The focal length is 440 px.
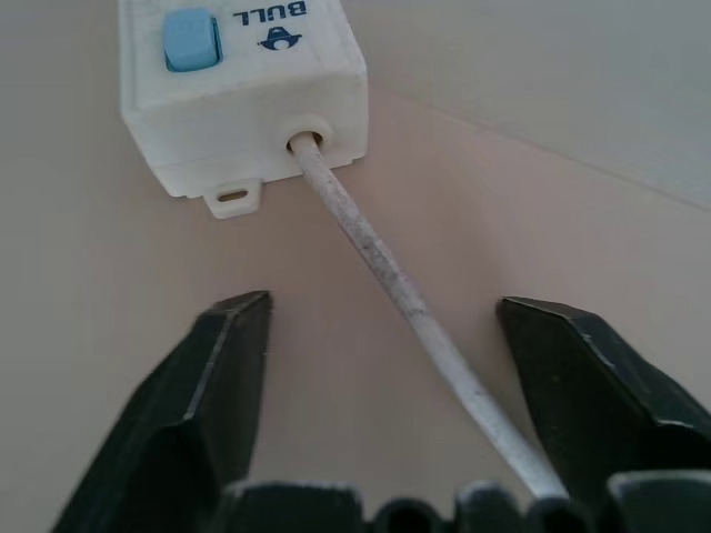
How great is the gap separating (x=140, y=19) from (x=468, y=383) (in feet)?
0.403

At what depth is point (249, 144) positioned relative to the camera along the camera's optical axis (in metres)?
0.114

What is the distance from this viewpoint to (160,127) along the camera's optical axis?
0.104 metres

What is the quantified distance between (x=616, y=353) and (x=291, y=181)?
9.4 centimetres

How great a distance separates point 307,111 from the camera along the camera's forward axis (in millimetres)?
110

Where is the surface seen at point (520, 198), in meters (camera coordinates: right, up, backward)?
(0.050, 0.020, -0.128)

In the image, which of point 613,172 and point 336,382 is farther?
point 613,172

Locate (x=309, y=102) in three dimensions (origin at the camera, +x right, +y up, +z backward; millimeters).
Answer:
(-10, 41, -109)

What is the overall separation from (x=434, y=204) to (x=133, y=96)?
8.1cm

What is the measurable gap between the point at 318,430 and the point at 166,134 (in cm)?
7.8

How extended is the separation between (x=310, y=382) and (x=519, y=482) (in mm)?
46

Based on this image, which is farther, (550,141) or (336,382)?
(550,141)

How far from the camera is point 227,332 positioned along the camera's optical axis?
72mm

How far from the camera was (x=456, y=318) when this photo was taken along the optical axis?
0.344 feet

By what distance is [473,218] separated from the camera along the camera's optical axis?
0.403 ft

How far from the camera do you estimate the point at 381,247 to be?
0.096m

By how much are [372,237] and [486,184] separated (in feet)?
0.172

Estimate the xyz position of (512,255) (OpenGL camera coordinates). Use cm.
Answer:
(4.4, 0.3, -11.7)

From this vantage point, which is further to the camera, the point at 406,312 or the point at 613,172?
the point at 613,172

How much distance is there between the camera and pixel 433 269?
112 millimetres

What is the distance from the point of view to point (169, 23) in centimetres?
10.9
